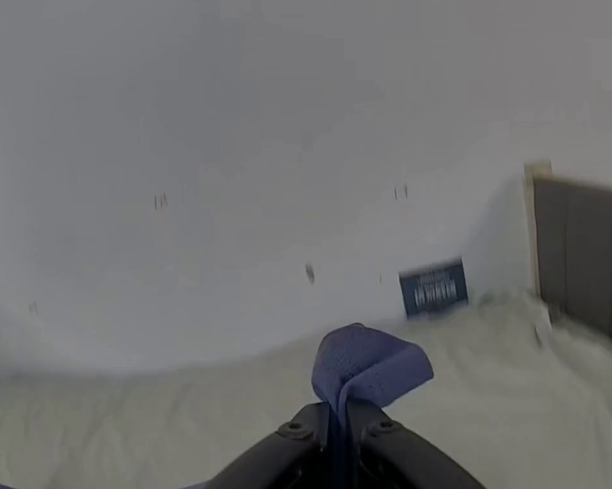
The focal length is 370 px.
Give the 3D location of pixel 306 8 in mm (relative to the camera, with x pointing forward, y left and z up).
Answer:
(784, 11, 581)

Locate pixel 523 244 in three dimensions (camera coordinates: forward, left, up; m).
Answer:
(0.878, -0.588, 0.001)

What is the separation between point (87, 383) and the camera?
0.979 meters

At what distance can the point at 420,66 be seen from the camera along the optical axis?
0.796 meters

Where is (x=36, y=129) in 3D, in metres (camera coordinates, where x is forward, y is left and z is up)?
(0.916, 0.847, 0.351)

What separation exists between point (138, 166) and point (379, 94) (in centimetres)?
65.2

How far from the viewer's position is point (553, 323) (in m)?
0.616

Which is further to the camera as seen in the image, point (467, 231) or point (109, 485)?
point (467, 231)

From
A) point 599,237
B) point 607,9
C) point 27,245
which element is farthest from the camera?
point 27,245

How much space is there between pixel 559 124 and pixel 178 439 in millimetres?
1182

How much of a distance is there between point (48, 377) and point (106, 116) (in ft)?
3.023

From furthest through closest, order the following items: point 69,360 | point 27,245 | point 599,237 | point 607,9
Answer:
1. point 69,360
2. point 27,245
3. point 607,9
4. point 599,237

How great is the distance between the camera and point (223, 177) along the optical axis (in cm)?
90.9

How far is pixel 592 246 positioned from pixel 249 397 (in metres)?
0.760

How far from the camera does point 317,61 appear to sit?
81.7 cm

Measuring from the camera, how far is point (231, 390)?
790 mm

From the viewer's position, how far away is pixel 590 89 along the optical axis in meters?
0.750

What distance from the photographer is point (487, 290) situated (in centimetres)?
91.8

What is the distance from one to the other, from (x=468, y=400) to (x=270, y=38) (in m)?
0.891

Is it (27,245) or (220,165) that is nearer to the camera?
(220,165)

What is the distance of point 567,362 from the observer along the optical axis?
0.497m

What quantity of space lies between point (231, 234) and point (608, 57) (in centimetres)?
119.1

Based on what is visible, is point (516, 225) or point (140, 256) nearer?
point (516, 225)
